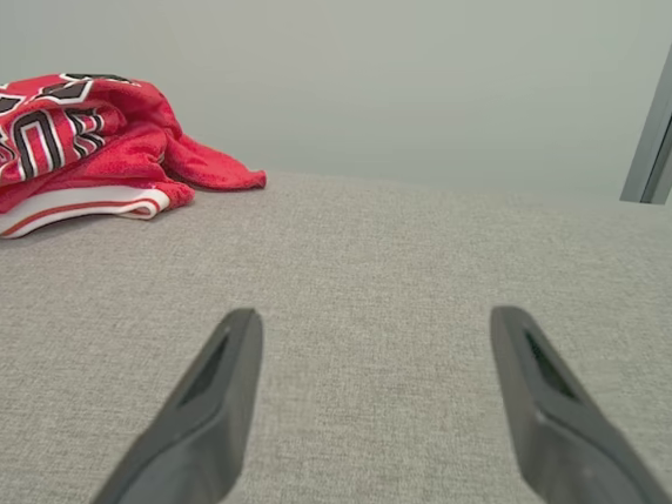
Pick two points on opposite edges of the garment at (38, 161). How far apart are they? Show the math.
Physical span ≈ 8.6 cm
Edge pixels: (28, 80), (47, 223)
Apparent span = sqrt((47 - 28)^2 + (223 - 80)^2) = 144 px
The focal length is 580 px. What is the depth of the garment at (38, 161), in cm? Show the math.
Depth = focal length * physical span / apparent span = 580 * 8.6 / 144 = 34.6 cm
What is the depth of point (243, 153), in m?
0.729
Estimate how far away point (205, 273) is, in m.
0.306
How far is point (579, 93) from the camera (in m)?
0.675
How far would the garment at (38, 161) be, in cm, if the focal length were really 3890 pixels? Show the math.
Depth = focal length * physical span / apparent span = 3890 * 8.6 / 144 = 232.3 cm
